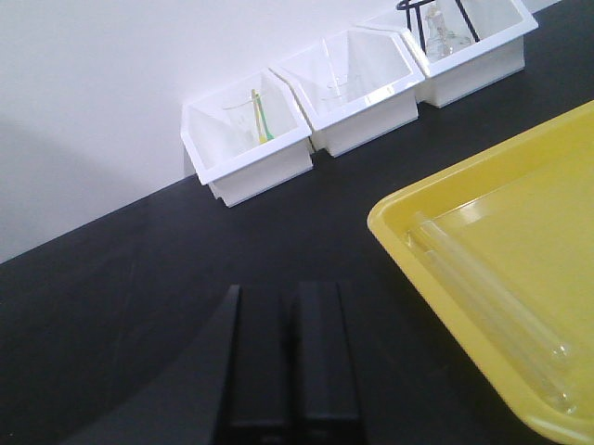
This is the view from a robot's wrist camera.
Query: For this image, determine the depth of pixel column 484, row 422. (in centimetres) Tell me briefly.
Result: Close to 24.5 centimetres.
Query: Estimate the distance from the camera to pixel column 566, row 242. (in centimetres) Tell me briefly.
Result: Approximately 33.6 centimetres.
Query: Need to know the nearer one: pixel column 413, row 54 or pixel column 177, row 101. Tell me briefly.
Result: Looks like pixel column 413, row 54.
Query: Work out how far pixel column 191, row 138 is from the camera's viewpoint. (in centimetres) Tell me briefly.
Result: Estimated at 58.7 centimetres.
Query: Pixel column 413, row 54 from pixel column 191, row 138, distance (centimetres)? Tell me briefly.
Result: Around 30.3 centimetres.
Query: From this vantage point, how far off is pixel column 119, row 40 (centimetres)? Answer in a sentence.
Result: It's roughly 70.0 centimetres from the lens.
Query: Where along the depth axis is pixel column 522, row 105, counting from the camera (centimetres)? Tell me briefly.
Result: Roughly 54.2 centimetres from the viewpoint.
